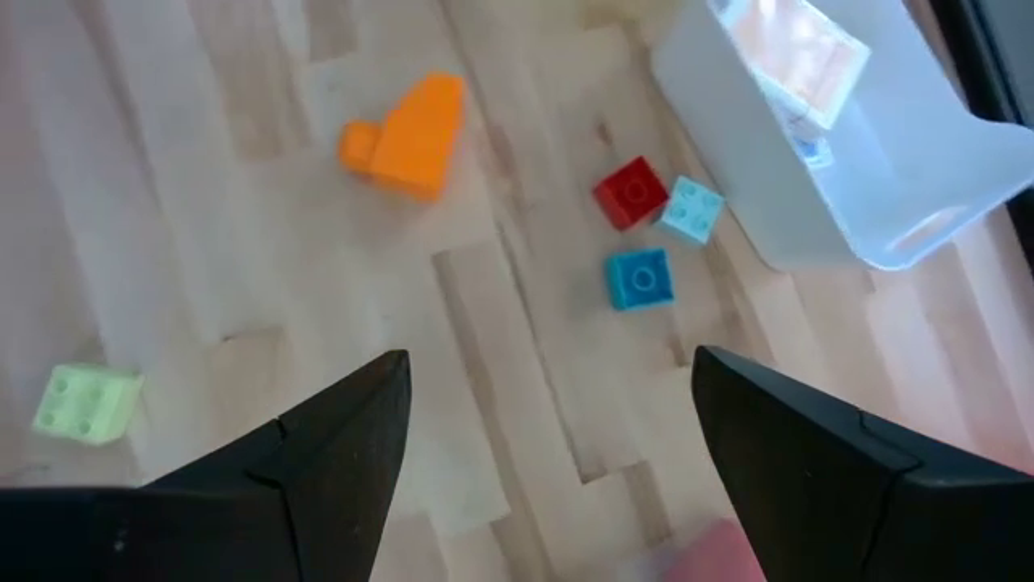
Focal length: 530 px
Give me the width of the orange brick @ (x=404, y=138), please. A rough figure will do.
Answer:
4 centimeters or so.
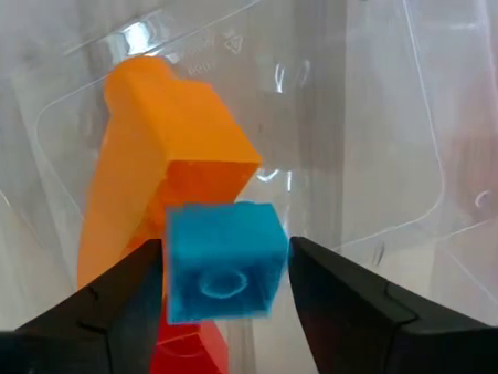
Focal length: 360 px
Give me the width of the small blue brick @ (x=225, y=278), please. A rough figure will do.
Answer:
3 centimeters or so.
